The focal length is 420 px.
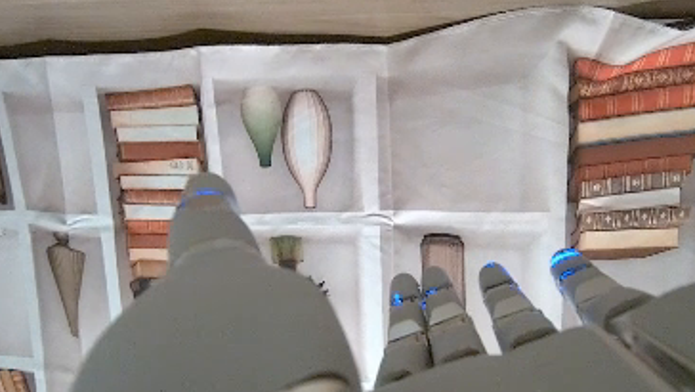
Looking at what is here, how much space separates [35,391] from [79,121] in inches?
14.83

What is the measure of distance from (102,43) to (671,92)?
2.120 ft

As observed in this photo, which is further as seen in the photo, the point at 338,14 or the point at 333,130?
the point at 333,130

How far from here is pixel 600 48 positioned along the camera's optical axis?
0.436m

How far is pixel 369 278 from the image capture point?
514mm

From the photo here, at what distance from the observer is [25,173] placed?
585 mm

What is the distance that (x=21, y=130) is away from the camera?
22.78 inches

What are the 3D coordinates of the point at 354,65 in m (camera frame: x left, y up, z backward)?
(-0.008, 0.134, -0.508)

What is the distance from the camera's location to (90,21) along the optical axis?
0.483m

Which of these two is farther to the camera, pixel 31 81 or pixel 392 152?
pixel 31 81

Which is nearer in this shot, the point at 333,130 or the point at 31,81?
the point at 333,130

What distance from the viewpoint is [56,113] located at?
0.554 metres

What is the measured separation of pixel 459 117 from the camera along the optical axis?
1.541ft

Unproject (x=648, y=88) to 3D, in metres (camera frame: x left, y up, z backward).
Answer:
(-0.309, 0.098, -0.447)

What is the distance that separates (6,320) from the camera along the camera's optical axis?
0.608 meters

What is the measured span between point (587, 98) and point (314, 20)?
295 millimetres

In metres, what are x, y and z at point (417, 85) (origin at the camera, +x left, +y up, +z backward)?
(-0.079, 0.111, -0.492)

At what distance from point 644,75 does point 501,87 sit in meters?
0.147

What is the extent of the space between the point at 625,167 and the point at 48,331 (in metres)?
0.770

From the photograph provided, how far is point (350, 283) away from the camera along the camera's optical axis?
0.519m

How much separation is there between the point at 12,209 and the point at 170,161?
26.3 centimetres
